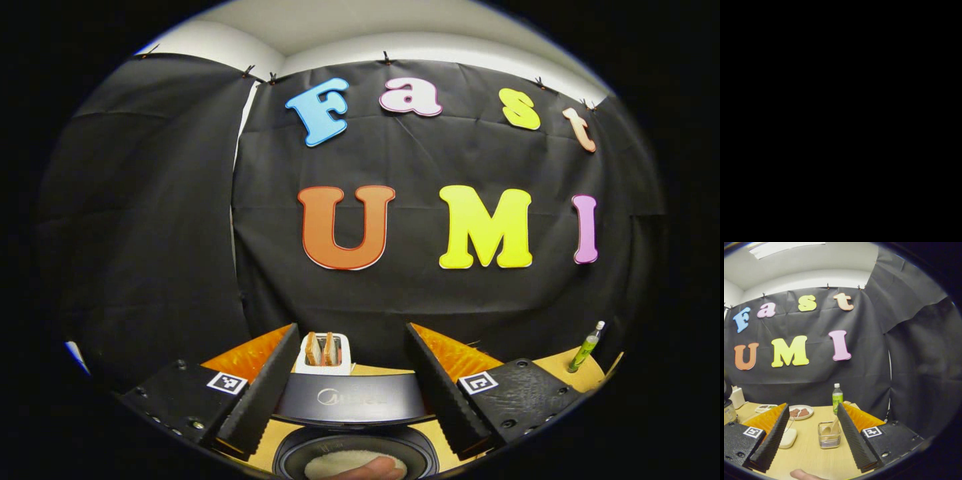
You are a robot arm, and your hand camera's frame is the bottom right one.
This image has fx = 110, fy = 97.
Question: Checking: how far is the white rice dish at pixel (x=787, y=437) from my camera right now?
Answer: 27.7cm

Question: Which is farther out, the green bottle at pixel (x=837, y=399) or pixel (x=836, y=354)?
Answer: pixel (x=836, y=354)

Question: Are the camera and the small tray at pixel (x=765, y=407) more than 40cm apart? Return a boolean.
Answer: true

Question: Pixel (x=852, y=308) vs pixel (x=891, y=406): is the first one farther from the camera? Return a boolean.
Answer: true

